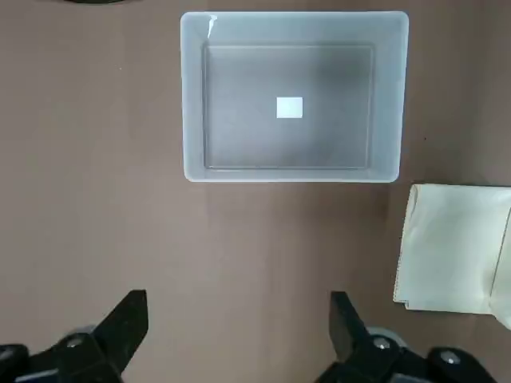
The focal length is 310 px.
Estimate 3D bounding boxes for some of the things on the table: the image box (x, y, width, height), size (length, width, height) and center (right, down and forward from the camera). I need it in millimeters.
1. clear plastic bin: [181, 11, 227, 171], [323, 242, 102], [58, -139, 500] mm

